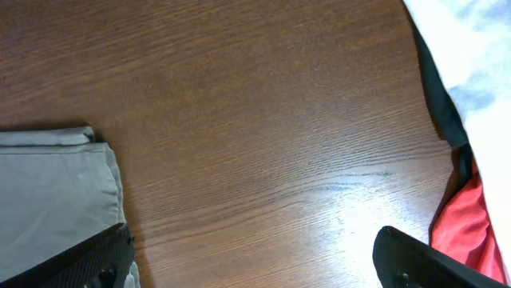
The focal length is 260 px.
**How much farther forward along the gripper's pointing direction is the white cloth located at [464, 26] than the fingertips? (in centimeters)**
Approximately 17.4 cm.

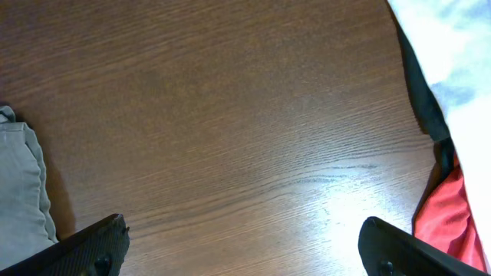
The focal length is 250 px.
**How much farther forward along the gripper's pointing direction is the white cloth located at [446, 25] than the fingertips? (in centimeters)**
Approximately 17.4 cm.

